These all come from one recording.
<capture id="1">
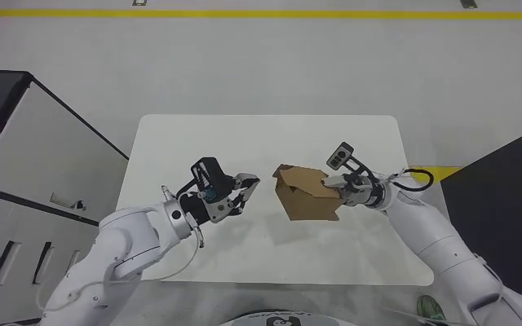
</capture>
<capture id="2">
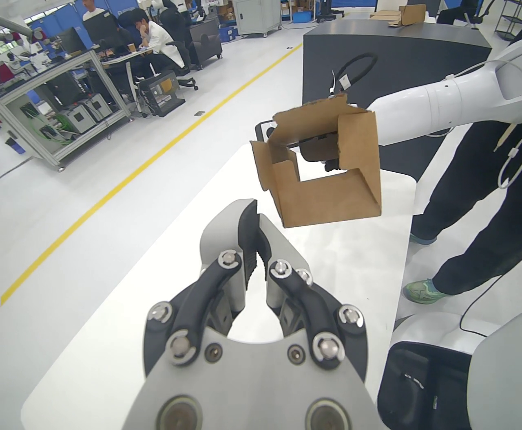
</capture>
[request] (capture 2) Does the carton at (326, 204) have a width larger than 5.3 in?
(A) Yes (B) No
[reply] (B) No
